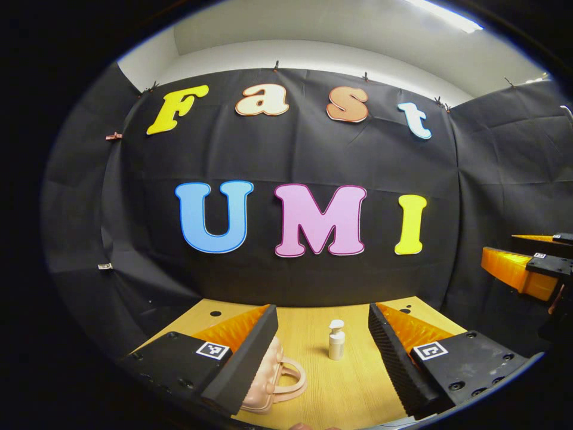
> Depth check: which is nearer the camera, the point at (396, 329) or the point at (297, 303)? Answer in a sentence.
Looking at the point at (396, 329) and the point at (297, 303), the camera sits closer to the point at (396, 329).
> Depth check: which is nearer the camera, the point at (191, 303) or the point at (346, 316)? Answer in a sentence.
Looking at the point at (191, 303) and the point at (346, 316), the camera sits closer to the point at (346, 316).
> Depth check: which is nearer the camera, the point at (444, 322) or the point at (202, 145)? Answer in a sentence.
Looking at the point at (444, 322) and the point at (202, 145), the camera sits closer to the point at (444, 322).
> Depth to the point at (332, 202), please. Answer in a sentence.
In this image, the depth of the point at (332, 202) is roughly 0.739 m.
